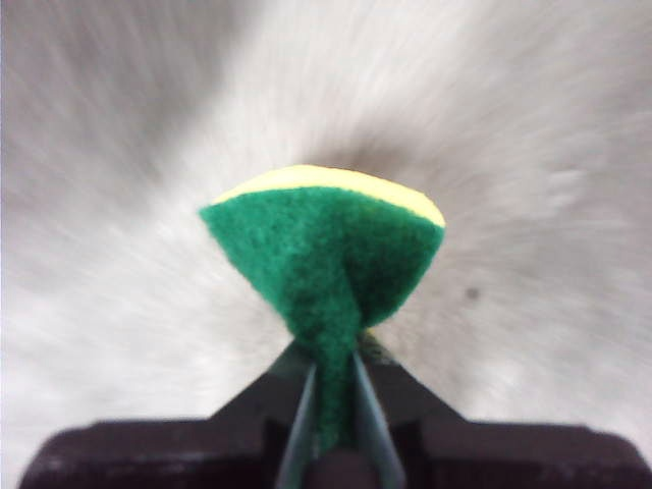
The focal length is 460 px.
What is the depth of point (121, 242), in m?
0.164
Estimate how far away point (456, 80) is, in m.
0.143
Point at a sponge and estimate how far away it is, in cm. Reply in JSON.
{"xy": [336, 245], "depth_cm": 10.5}
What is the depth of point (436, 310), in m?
0.154
